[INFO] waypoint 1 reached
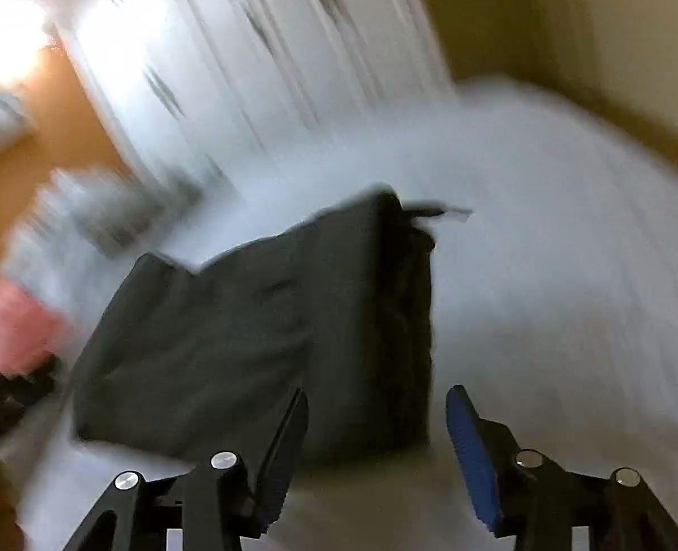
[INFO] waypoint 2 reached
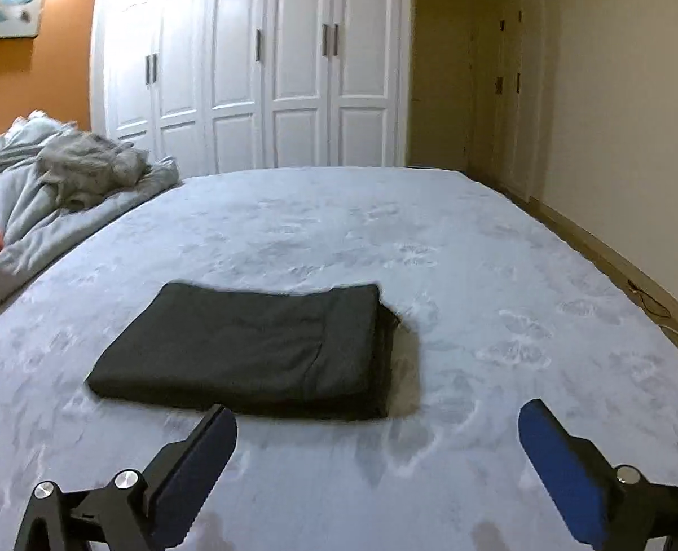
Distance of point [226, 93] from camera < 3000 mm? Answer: Yep.
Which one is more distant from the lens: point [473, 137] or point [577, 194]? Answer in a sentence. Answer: Between point [473, 137] and point [577, 194], the more distant from the lens is point [473, 137].
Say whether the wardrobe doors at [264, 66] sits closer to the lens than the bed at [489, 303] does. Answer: Nope.
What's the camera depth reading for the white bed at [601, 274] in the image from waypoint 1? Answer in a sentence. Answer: The depth at the white bed at [601, 274] in the image from waypoint 1 is 321 mm.
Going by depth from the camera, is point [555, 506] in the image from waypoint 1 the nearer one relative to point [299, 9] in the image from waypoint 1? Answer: Yep.
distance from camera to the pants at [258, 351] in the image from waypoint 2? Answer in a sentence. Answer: Measured from the camera, the pants at [258, 351] in the image from waypoint 2 is 326 mm away.
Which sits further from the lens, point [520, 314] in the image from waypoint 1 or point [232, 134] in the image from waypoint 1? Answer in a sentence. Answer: Of point [232, 134] in the image from waypoint 1 and point [520, 314] in the image from waypoint 1, the one with the larger depth is point [232, 134] in the image from waypoint 1.
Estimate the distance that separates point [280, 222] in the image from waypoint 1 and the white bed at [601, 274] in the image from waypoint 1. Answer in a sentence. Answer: In the real scene, point [280, 222] in the image from waypoint 1 and the white bed at [601, 274] in the image from waypoint 1 are separated by 787 mm, point to point.
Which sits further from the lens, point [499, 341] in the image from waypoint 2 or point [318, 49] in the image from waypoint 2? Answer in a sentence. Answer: Of point [318, 49] in the image from waypoint 2 and point [499, 341] in the image from waypoint 2, the one with the larger depth is point [318, 49] in the image from waypoint 2.
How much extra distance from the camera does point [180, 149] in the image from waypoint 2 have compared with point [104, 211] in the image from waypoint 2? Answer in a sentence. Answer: The depth gap between point [104, 211] in the image from waypoint 2 and the farther point [180, 149] in the image from waypoint 2 is 1165 mm.
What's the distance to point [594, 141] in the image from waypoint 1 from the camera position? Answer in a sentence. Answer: The depth at point [594, 141] in the image from waypoint 1 is 580 mm.
